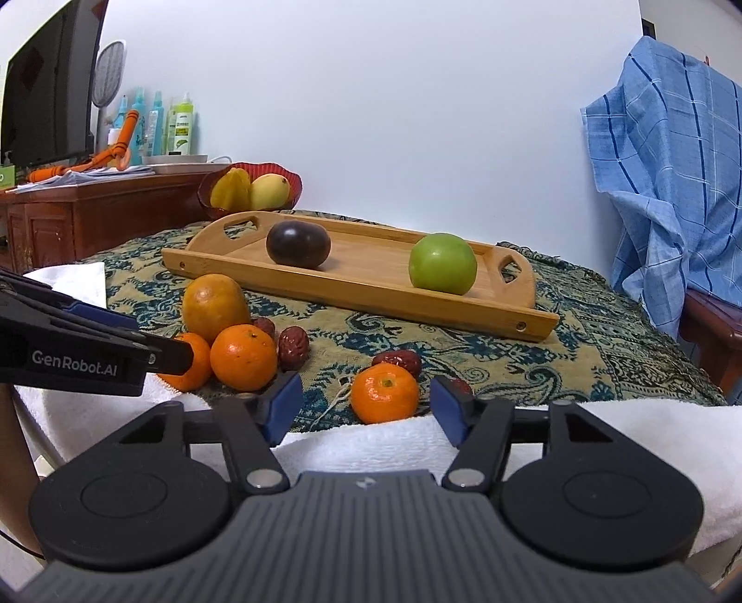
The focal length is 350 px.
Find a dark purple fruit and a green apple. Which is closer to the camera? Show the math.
Dark purple fruit: pixel (298, 245), depth: about 32.7 cm
Green apple: pixel (443, 263), depth: about 28.1 cm
Depths: 28.1 < 32.7
Closer: green apple
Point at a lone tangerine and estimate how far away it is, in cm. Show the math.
Location: (384, 393)
Opposite edges: (350, 398), (418, 386)
Apparent span = sqrt((418 - 350)^2 + (398 - 386)^2) = 69 px
Real span: about 3.7 cm
Depth = focal length * real span / apparent span = 350 * 3.7 / 69 = 18.8 cm
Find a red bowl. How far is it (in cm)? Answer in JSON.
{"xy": [251, 186], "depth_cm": 61.6}
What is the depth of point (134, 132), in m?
0.603
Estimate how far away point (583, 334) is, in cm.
29.3
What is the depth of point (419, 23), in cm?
65.0
